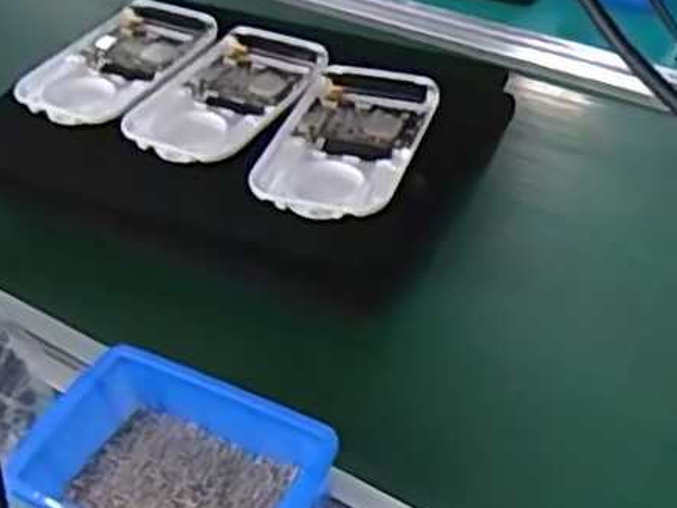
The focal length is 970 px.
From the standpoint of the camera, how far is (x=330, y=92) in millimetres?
705

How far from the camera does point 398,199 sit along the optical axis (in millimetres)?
630

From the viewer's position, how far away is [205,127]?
67.7 centimetres

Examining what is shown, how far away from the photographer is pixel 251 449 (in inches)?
20.51

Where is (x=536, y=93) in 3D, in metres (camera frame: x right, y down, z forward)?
(0.155, -0.125, 0.752)

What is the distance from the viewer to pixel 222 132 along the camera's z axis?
67.4 cm

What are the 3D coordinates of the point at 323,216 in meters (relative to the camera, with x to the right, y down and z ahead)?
(-0.010, -0.024, 0.605)

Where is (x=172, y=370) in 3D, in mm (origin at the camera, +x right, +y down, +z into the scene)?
(-92, 65, 540)

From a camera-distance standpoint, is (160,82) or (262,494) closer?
(262,494)

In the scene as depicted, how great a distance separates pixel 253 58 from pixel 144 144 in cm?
13.1

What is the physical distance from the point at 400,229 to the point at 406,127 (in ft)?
0.258

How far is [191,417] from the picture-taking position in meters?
0.537

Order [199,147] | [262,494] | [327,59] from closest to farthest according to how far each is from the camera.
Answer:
1. [262,494]
2. [199,147]
3. [327,59]

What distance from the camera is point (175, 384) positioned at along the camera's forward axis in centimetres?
54.1

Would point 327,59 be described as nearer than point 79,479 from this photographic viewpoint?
No

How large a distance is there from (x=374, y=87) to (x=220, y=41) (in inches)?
5.65

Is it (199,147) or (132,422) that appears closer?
(132,422)

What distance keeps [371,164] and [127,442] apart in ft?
0.784

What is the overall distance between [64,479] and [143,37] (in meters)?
0.403

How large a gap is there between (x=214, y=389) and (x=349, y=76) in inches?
11.18

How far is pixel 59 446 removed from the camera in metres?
0.501

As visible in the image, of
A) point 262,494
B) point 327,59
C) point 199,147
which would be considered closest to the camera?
point 262,494

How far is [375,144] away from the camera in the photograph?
659 millimetres
